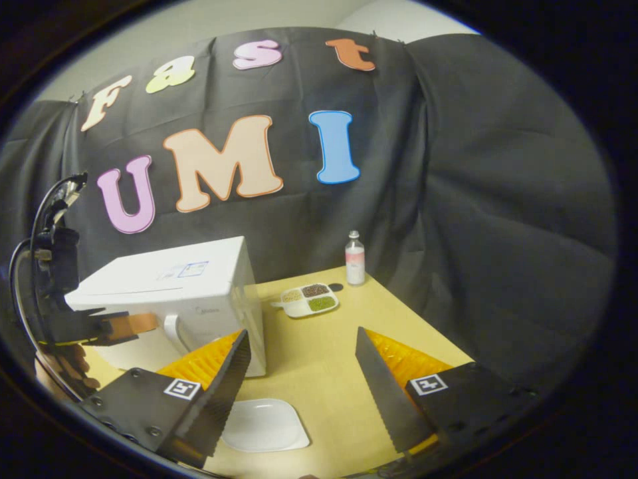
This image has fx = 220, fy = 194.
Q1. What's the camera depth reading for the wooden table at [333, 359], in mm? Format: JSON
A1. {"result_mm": 397}

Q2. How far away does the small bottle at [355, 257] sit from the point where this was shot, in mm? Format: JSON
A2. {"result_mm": 671}

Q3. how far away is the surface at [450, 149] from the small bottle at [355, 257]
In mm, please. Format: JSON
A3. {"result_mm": 635}

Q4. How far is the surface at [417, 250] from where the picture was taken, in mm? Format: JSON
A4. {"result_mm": 935}

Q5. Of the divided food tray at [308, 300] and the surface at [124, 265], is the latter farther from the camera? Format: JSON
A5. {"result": false}

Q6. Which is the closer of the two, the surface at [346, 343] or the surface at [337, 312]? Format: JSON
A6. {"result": "surface at [346, 343]"}

